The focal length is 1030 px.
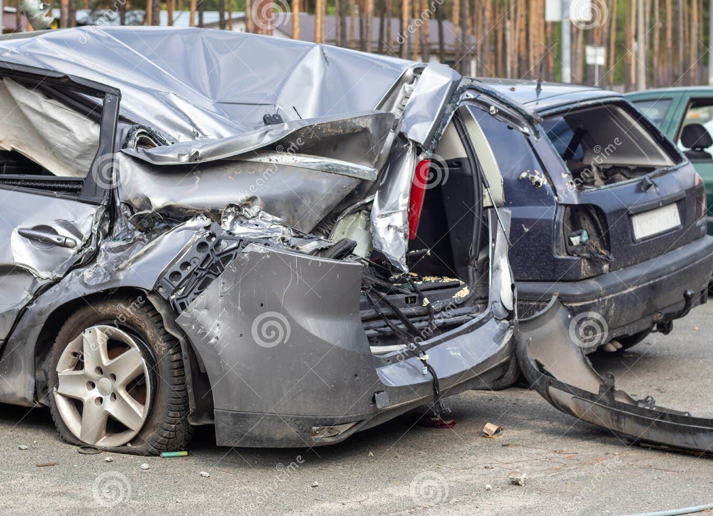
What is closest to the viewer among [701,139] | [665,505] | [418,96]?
[665,505]

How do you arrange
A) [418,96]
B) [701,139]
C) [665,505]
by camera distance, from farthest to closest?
[701,139]
[418,96]
[665,505]

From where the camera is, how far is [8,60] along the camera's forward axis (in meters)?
5.09

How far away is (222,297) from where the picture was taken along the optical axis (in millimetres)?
4172

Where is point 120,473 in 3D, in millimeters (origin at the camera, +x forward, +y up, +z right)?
(4361, -914, -998)

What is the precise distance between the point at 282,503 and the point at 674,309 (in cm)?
338

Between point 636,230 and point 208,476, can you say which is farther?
point 636,230

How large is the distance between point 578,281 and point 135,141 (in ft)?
8.39

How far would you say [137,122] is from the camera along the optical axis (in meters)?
4.81

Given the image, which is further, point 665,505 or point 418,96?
point 418,96

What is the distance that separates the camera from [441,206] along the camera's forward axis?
5.87 metres

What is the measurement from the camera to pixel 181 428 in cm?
448

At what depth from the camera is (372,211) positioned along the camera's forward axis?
4.79 metres

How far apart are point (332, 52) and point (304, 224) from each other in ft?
4.48

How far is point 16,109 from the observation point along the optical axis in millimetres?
5154

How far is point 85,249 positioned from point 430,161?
6.51 feet

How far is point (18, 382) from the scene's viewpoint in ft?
15.8

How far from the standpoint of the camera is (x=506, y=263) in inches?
219

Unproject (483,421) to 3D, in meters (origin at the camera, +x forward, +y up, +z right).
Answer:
(5.53, -0.88, 0.68)

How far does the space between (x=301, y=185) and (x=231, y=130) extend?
0.59 metres

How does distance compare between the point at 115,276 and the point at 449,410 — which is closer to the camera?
the point at 115,276

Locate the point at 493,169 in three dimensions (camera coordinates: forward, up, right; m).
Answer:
(5.80, 0.49, 0.77)

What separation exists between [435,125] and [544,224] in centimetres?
111
